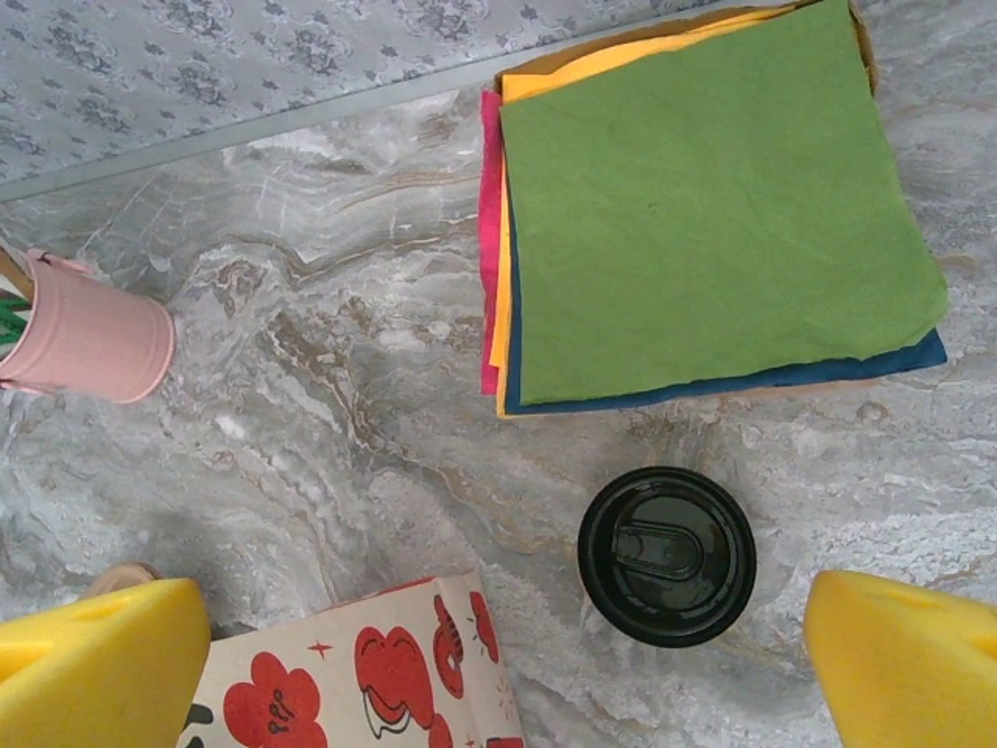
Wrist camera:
> If the gripper was sweeping rightward in the camera view to line up with the separate glossy black lid and stopped now, which describes its error, stopped short or overshot?
Stopped short.
> Would a rightward sideways sweep of the gripper, in the camera's view, be the direction that could clip the separate glossy black lid?
Yes.
